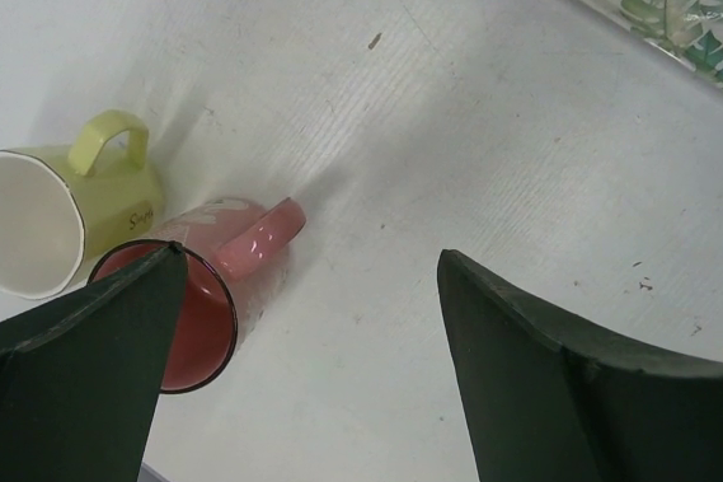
With image x growing to the right, if the target is the pale yellow-green mug and the gripper is at the curved handle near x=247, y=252, is the error (target x minus gripper x) negative or positive?
negative

To describe the pale yellow-green mug compared to the curved handle in real life, which word is accurate, smaller or bigger?
bigger

After rotating the image a quarter turn to the right, would the pale yellow-green mug sit above or below the curved handle?
above

Suppose the right arm holds the curved handle and the left arm holds the pale yellow-green mug, each across its width. Which arm has its fingers farther apart, left arm or right arm?
left arm

